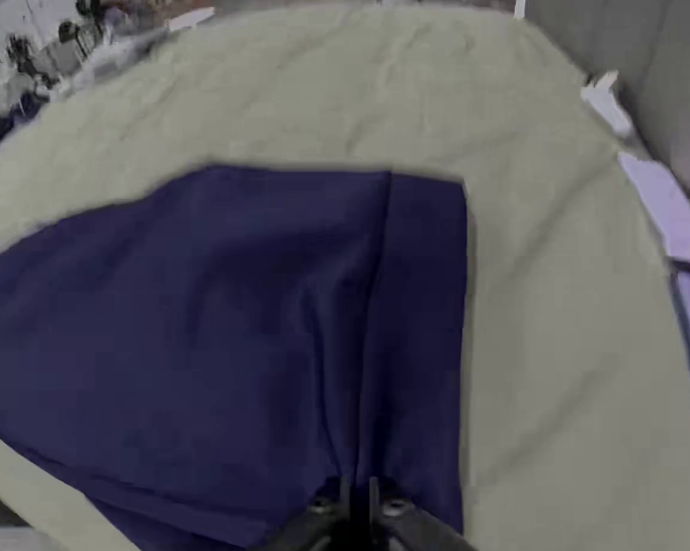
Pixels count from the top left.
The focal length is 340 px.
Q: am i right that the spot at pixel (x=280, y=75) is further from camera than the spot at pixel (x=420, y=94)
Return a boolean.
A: True
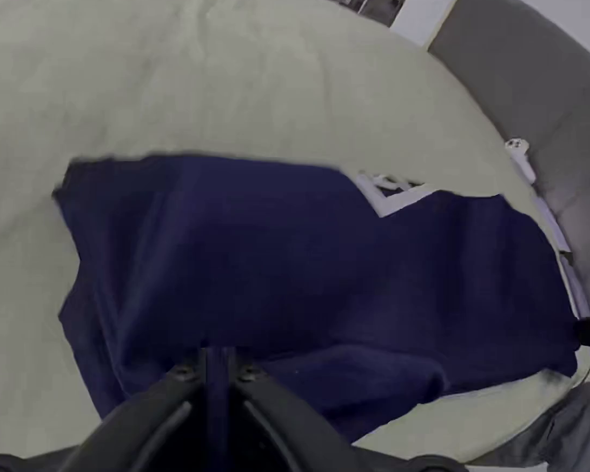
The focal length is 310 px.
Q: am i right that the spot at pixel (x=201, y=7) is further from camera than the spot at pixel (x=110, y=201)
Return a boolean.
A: True
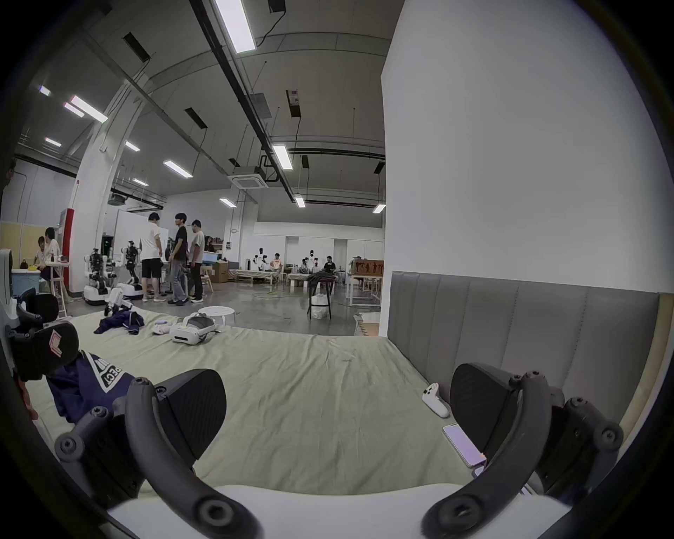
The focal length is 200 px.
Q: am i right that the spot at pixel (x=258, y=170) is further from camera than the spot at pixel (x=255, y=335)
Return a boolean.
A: True
